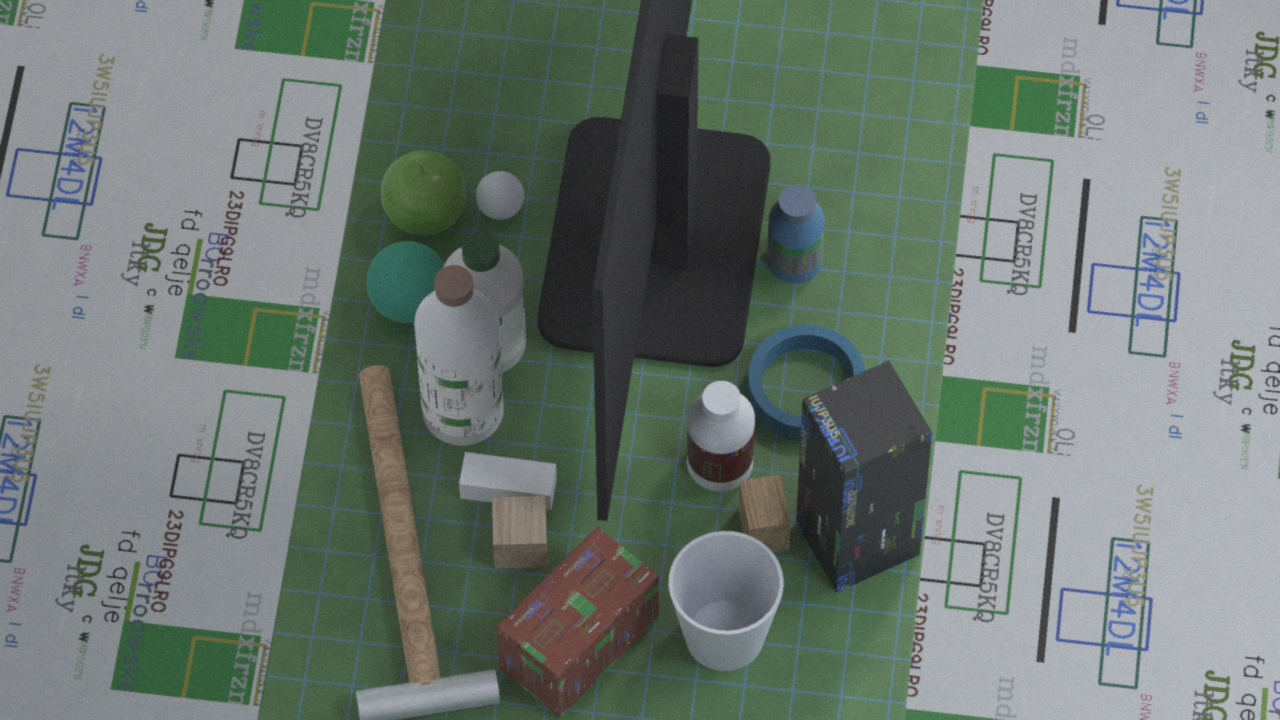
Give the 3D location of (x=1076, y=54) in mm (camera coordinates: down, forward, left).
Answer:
(-319, 5276, -455)

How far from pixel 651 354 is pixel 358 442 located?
0.249m

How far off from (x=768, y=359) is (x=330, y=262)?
44.83 inches

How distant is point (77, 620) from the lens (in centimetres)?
496.5

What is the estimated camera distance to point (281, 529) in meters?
5.012

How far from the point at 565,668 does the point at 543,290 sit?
1.246 ft

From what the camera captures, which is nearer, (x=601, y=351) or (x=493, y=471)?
(x=601, y=351)

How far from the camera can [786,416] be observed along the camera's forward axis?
406.5 centimetres

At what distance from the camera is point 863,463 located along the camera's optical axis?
383.6cm

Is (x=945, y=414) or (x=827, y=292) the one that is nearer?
(x=827, y=292)

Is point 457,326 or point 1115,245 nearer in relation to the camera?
point 457,326

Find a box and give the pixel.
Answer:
(578, 621)

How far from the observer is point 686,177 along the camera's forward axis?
4017 millimetres

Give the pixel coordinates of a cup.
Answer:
(725, 597)

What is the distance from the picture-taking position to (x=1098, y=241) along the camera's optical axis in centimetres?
516.8

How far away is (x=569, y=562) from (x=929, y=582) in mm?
1094

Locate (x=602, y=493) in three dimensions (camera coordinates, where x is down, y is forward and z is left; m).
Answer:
(0.104, 3.925, 0.029)

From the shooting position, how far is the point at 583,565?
394.2 cm

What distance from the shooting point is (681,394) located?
4103 mm
